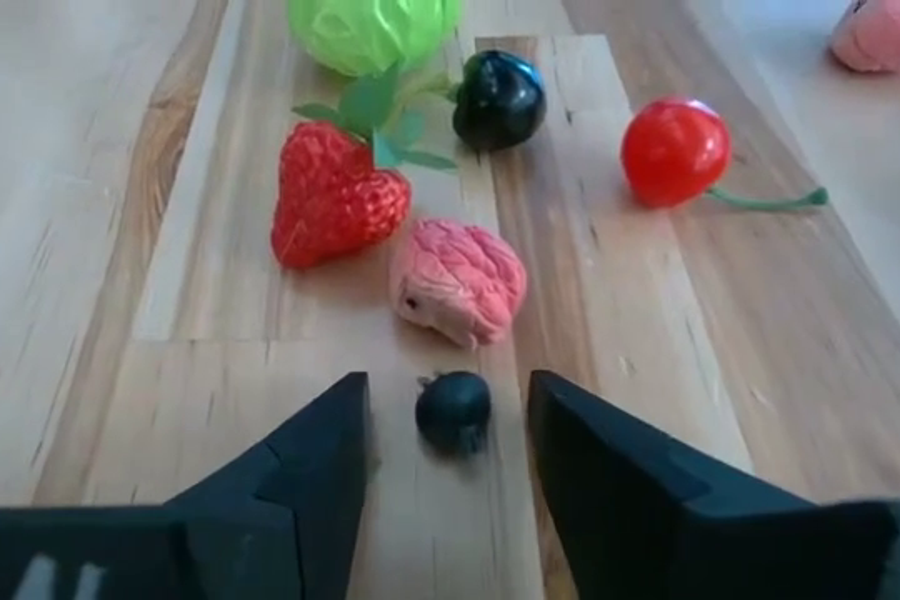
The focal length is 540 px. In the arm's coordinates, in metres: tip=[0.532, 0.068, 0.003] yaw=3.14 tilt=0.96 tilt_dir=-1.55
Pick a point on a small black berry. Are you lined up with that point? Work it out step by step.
Small black berry: at (455, 410)
Going straight down, the gripper lands at: (457, 392)
Offset right in the picture ≈ -0.001 m
Offset up in the picture ≈ -0.007 m
Picture right, in the arm's axes = (cos(yaw), sin(yaw)) = (cos(3.14), sin(3.14)) = (-1.000, 0.002)
Picture up, in the arm's axes = (-sin(yaw), cos(yaw)) = (-0.002, -1.000)
Move = offset right · picture right + offset up · picture up = -0.001 · (-1.000, 0.002) + (-0.007) · (-0.002, -1.000) = (0.001, 0.007) m
Target = tip + move = (0.532, 0.068) + (0.001, 0.007) = (0.533, 0.075) m
Distance to move = √(0.001² + 0.007²) = 0.007 m
Lined up (within 0.02 m)? 0.007 < 0.02, so yes
